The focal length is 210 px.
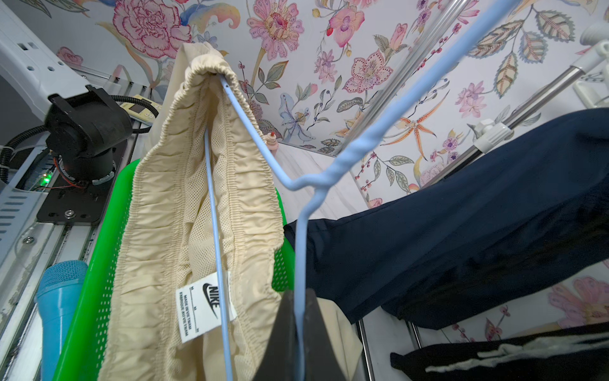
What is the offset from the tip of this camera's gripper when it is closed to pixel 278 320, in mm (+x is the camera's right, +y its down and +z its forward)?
(-8, -5, -20)

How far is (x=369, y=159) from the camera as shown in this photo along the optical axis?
85.2cm

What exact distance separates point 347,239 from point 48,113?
1.440 feet

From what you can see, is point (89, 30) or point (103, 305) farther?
point (89, 30)

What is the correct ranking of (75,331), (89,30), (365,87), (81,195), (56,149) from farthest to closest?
(365,87) > (89,30) > (81,195) > (56,149) > (75,331)

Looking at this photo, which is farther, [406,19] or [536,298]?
[406,19]

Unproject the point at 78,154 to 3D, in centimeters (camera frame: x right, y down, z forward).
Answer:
(-31.5, -3.7, 30.6)

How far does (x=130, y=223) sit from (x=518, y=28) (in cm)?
85.5

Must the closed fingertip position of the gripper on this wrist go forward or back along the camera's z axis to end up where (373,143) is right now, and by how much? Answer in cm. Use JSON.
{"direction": "back", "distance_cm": 3.2}

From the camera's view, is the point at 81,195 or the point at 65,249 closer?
the point at 65,249

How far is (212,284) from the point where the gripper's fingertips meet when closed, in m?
0.111

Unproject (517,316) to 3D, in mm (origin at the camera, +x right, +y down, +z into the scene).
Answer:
(486, 276, 470)

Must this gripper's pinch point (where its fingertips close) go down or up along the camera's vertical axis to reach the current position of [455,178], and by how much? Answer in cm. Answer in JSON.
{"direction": "up", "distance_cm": 5.5}

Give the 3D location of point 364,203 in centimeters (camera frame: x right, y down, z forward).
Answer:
(24.2, 7.0, 77.1)

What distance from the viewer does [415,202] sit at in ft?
0.886

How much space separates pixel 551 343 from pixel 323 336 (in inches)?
15.45

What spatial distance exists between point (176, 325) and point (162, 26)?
2.025 feet

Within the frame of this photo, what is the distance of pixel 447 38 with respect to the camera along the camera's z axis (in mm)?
655

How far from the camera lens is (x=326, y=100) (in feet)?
2.533

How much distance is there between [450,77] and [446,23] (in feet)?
0.513

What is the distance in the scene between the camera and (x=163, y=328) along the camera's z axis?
168 mm

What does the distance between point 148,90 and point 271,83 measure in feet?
1.150

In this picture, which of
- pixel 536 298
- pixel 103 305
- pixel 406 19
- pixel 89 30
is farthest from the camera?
pixel 406 19

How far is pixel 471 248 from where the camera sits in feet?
0.967

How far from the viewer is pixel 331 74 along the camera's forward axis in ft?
2.324

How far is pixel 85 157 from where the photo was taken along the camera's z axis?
32.6 cm

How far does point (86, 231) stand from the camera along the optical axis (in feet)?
1.080
